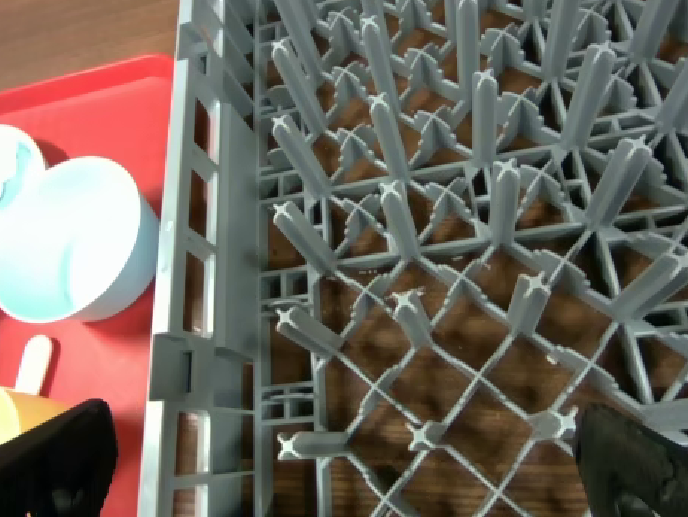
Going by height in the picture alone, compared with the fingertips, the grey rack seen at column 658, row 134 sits higher.
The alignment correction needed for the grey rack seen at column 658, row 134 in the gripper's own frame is 18.1 cm right and 1.5 cm up.
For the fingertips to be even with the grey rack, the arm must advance 21.0 cm.
